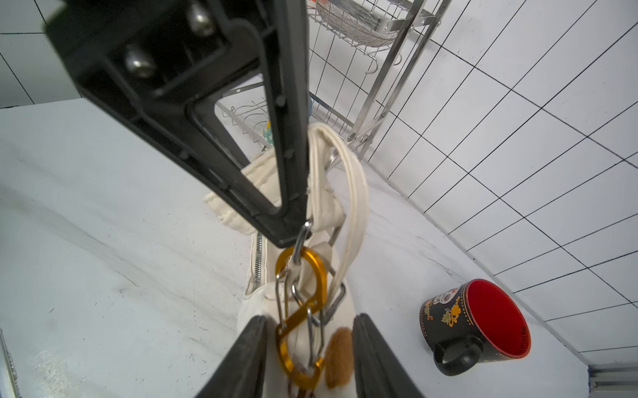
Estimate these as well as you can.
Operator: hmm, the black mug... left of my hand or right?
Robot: right
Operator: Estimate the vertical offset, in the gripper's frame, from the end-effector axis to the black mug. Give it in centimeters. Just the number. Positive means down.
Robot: 20.8
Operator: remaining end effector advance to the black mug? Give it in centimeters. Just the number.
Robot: 14.5
